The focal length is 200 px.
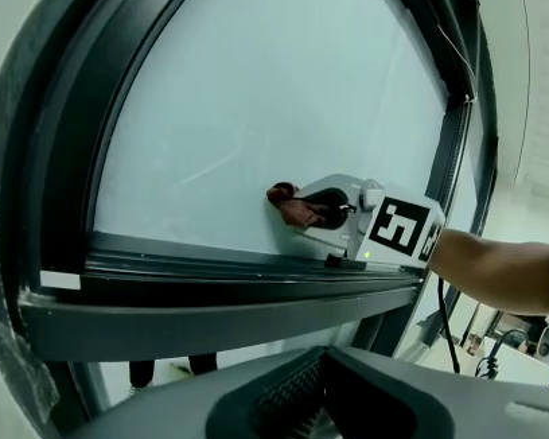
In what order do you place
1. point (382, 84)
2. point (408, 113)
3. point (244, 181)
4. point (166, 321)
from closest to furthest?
point (166, 321)
point (244, 181)
point (382, 84)
point (408, 113)

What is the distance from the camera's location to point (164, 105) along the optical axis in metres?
0.22

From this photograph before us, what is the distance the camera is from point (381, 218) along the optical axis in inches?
7.44

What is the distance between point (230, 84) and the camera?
0.820 ft

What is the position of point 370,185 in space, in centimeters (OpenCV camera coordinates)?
(10.8, -4.2, 21.5)

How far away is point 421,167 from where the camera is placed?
559 millimetres

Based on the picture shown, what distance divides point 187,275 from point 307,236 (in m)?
0.16

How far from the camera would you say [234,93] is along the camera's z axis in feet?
0.84

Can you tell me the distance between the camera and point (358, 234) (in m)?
0.23

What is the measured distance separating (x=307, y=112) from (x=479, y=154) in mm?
2010

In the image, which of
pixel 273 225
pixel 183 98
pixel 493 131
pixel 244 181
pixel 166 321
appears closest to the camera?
pixel 166 321

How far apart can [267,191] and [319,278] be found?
0.16 meters

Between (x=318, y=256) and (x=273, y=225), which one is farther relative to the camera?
(x=318, y=256)

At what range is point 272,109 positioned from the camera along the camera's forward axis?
11.25 inches

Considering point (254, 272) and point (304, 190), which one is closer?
point (254, 272)

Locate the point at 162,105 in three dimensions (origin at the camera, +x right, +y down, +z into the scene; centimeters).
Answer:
(-13.2, -13.1, 21.9)

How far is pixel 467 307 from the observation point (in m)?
1.98

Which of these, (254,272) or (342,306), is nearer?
(254,272)

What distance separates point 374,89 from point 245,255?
1.405 ft

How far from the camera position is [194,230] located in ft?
0.89

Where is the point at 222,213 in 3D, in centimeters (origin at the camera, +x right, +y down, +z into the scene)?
(-7.1, -0.9, 28.4)

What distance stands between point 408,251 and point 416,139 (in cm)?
53.2

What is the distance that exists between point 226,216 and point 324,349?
9.10 inches
